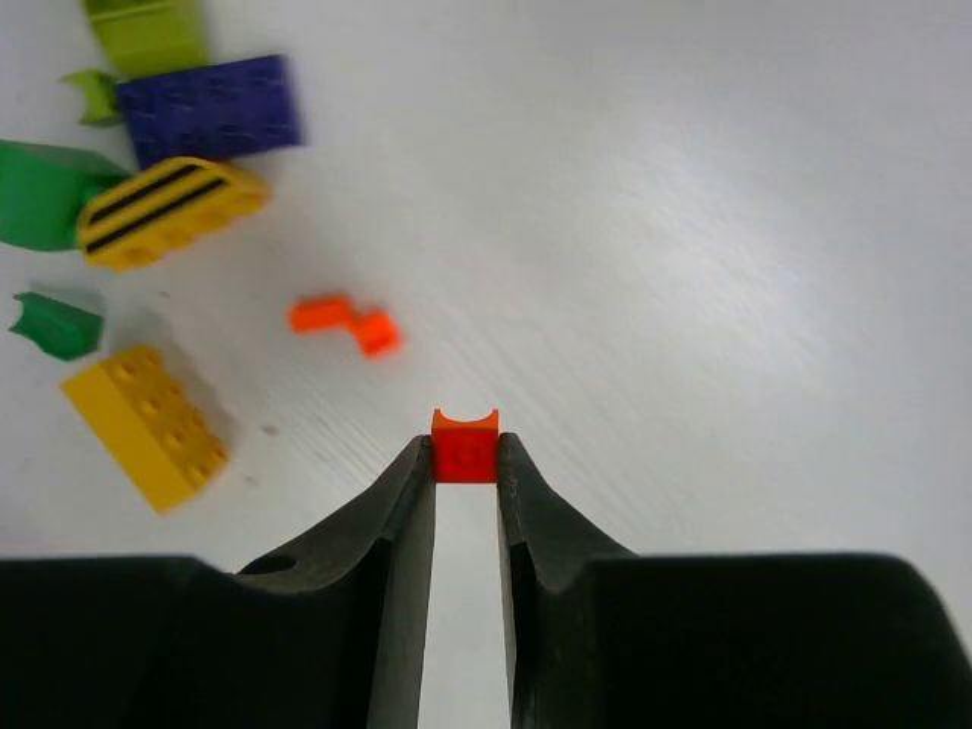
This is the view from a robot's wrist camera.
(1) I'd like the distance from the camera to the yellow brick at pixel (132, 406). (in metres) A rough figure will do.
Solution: That's 0.22 metres.
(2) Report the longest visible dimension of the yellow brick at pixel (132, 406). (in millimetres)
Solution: 58 millimetres.
